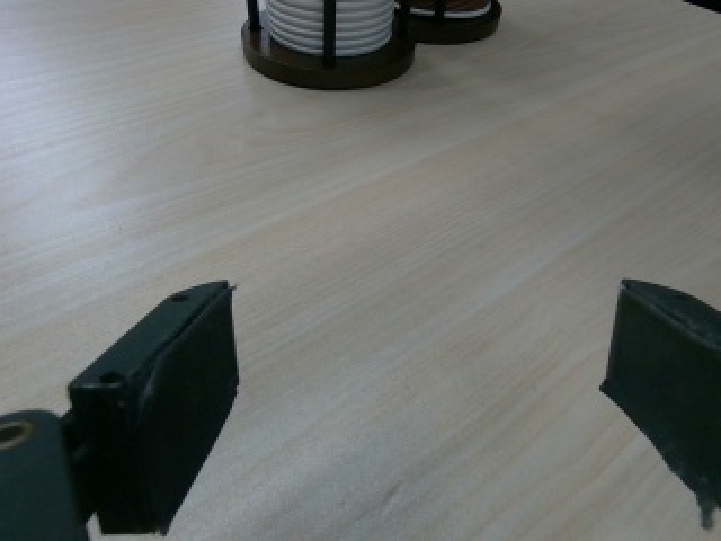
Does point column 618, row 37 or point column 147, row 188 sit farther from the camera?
point column 618, row 37

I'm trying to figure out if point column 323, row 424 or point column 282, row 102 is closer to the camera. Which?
point column 323, row 424

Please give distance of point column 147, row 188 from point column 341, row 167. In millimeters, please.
84

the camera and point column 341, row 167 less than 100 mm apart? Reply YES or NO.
NO

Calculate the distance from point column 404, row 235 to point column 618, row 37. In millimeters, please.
287

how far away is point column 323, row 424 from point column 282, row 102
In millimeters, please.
187

